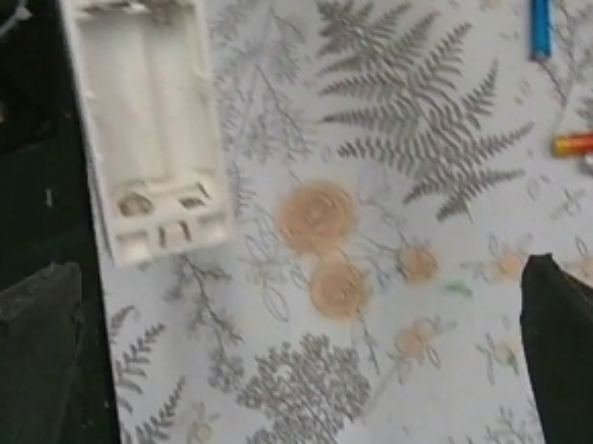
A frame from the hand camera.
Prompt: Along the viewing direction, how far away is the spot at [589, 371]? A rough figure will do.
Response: 11 cm

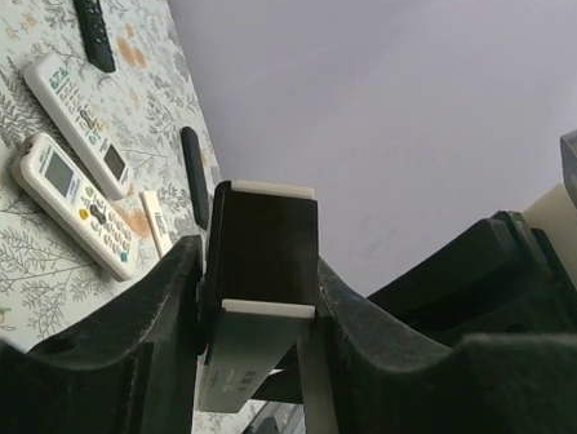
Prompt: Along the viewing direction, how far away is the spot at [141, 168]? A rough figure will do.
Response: 54 cm

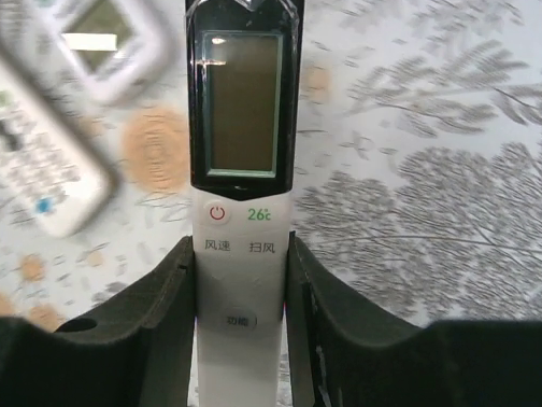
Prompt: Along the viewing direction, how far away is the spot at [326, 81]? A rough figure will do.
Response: 19 cm

